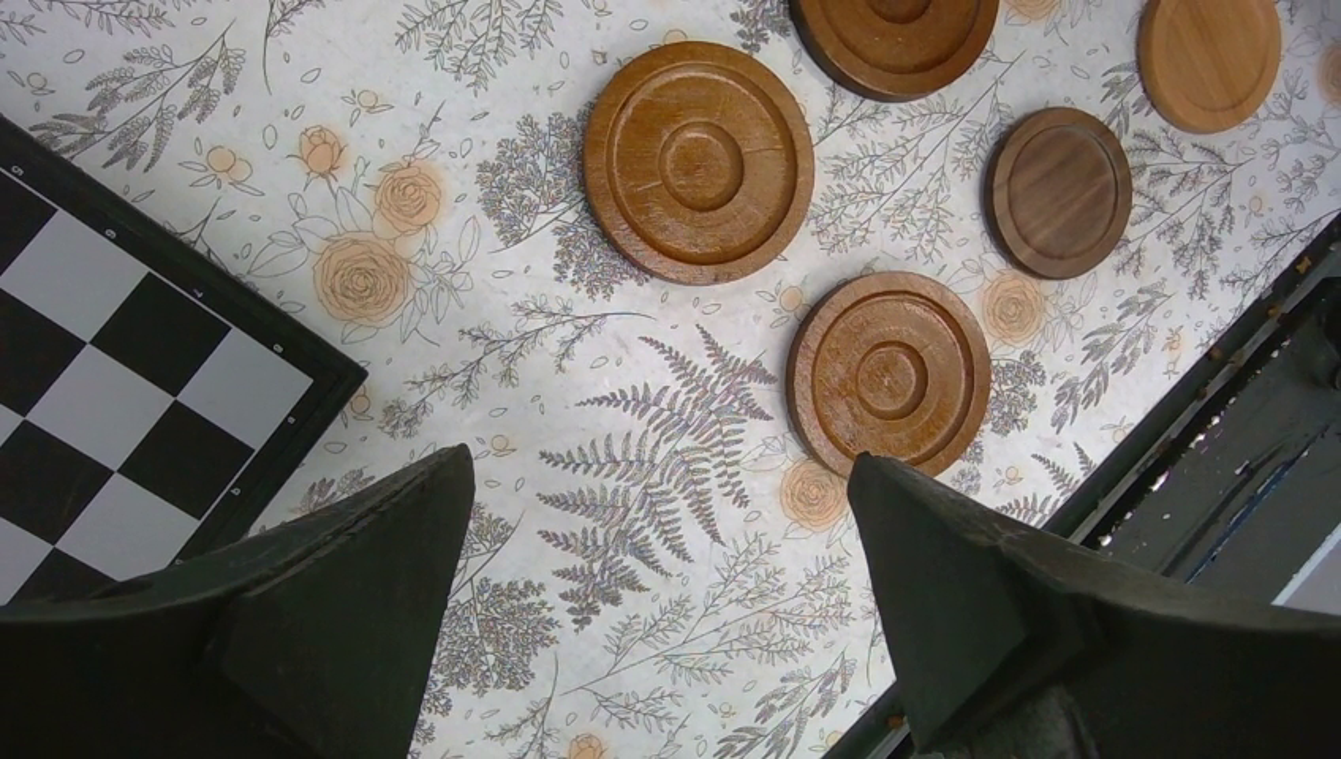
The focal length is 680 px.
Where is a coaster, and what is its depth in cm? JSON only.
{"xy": [701, 157], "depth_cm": 31.6}
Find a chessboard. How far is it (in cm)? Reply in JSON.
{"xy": [174, 391], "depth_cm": 26.3}
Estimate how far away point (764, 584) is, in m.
0.347
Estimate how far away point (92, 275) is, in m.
0.253
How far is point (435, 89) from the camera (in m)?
0.293
